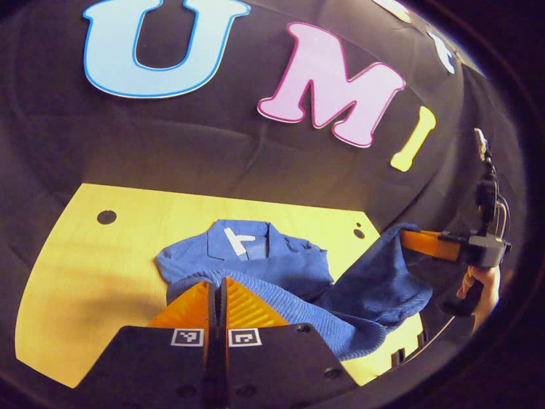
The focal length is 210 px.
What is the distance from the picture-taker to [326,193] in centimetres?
71.9

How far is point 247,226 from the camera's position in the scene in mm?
570

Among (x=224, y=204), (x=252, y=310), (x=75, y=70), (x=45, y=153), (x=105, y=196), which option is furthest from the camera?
(x=224, y=204)

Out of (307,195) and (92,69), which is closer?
(92,69)

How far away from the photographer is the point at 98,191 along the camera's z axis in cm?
43.0

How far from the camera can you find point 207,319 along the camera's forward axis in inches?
3.33

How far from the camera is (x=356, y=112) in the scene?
0.478 m

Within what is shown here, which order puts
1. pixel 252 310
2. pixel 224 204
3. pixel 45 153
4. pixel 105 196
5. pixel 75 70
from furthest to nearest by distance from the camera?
pixel 224 204 → pixel 105 196 → pixel 45 153 → pixel 75 70 → pixel 252 310

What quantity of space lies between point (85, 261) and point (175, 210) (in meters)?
0.282

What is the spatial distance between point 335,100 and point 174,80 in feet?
1.194

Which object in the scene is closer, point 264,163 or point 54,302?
point 54,302

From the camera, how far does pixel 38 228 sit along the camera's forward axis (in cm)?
33.1

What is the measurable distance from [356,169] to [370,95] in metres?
0.274

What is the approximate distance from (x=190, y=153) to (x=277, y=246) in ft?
1.166

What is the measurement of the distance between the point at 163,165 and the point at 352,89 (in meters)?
0.526

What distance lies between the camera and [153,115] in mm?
343

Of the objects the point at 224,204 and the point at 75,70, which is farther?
the point at 224,204

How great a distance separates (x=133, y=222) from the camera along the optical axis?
42.9 centimetres

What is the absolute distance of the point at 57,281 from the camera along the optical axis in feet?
0.765

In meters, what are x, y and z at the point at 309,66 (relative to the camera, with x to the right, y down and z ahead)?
(0.105, -0.329, 0.357)

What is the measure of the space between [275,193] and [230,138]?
0.270 metres

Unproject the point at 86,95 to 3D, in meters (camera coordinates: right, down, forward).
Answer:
(-0.344, -0.260, 0.233)

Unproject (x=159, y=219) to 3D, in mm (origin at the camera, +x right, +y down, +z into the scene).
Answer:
(-281, 45, 467)
